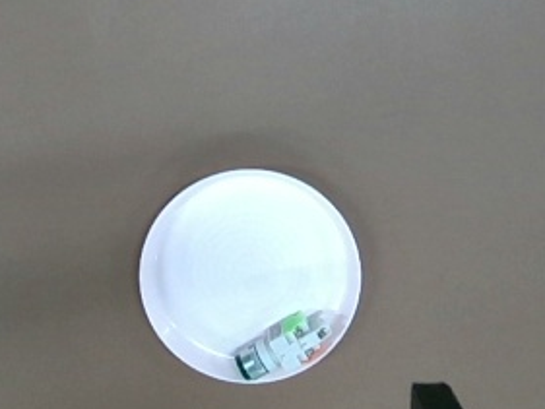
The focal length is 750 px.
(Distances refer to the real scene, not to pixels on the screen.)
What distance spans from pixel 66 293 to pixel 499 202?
37.7 cm

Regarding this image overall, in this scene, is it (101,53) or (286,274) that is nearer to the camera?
(101,53)

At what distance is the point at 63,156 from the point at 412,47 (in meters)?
0.304

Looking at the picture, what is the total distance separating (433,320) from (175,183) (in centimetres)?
25.1

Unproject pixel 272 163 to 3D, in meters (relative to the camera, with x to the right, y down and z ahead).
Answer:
(0.000, -0.035, 0.631)

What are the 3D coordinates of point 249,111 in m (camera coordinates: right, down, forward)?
(-0.020, -0.078, 0.621)

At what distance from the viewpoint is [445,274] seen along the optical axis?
65.6 cm

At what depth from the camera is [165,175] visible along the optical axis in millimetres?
631

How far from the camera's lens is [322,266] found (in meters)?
0.648

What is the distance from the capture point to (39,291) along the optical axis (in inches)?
25.59

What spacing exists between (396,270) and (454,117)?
13.9cm

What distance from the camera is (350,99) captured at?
0.621 m

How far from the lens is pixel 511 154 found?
635mm

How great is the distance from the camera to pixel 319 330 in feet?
2.088

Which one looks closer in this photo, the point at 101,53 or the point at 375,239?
the point at 101,53

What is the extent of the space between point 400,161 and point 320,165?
67mm

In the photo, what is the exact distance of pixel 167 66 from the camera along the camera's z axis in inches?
24.06

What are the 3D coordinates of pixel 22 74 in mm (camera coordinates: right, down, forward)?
(-208, -108, 609)

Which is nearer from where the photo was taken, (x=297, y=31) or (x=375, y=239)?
(x=297, y=31)

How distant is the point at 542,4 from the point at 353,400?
1.220ft

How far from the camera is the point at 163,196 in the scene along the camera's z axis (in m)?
0.635
